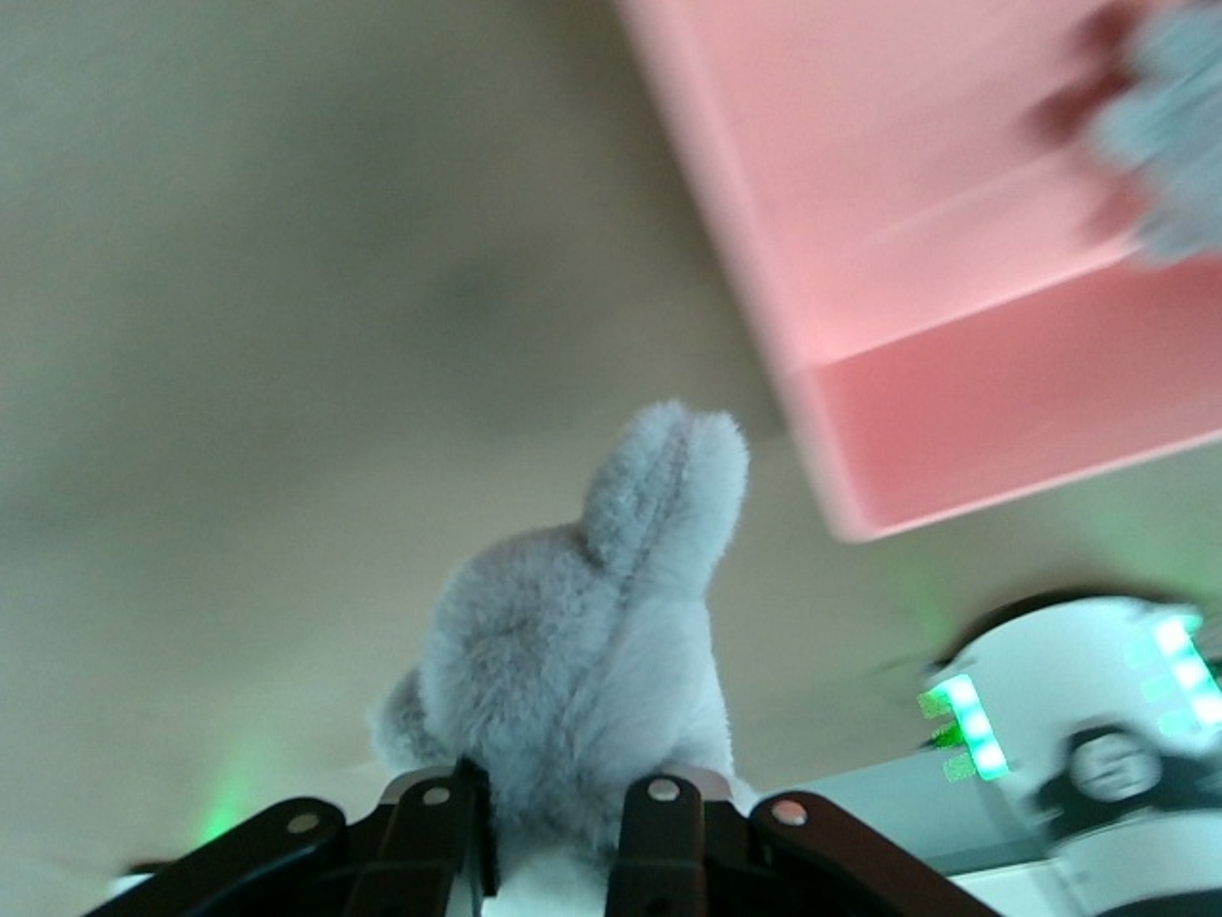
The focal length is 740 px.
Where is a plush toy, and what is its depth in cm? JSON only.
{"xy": [566, 673], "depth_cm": 12.6}
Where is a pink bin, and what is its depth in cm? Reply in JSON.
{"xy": [969, 344], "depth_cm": 33.7}
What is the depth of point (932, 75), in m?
0.266
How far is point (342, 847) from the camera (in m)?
0.110
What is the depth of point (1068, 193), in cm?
30.3
